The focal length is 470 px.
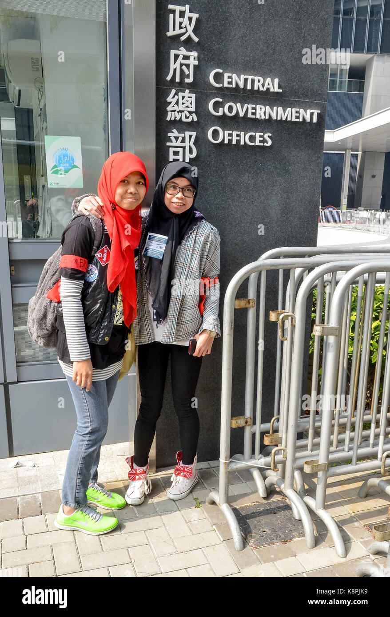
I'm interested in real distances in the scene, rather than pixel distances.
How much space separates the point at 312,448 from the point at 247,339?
852 mm

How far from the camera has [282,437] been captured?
291 centimetres

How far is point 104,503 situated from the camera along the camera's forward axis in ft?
9.73

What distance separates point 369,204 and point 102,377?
35.6m

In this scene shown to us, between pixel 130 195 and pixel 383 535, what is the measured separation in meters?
2.17

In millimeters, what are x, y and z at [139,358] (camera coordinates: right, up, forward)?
(-349, -315, 2988)

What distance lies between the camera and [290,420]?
276 cm

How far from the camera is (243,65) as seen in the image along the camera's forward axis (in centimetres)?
312

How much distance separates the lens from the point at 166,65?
2.94 meters

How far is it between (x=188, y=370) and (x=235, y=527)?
0.93m

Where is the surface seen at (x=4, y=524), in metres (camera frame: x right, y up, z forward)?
(-1.12, -1.27, 2.78)

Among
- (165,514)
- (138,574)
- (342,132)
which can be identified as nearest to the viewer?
(138,574)

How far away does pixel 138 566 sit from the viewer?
2471mm

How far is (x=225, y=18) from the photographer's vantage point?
303cm

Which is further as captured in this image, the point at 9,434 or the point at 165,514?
the point at 9,434

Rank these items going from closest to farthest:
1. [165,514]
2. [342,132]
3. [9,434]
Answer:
[165,514], [9,434], [342,132]

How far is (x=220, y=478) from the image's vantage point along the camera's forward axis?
113 inches

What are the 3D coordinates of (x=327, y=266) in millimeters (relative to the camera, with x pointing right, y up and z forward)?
(725, 230, 2592)

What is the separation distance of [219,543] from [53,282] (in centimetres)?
171

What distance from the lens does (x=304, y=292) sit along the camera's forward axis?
2.61 metres

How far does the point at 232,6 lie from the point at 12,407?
3.11 metres

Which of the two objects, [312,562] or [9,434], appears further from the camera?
[9,434]
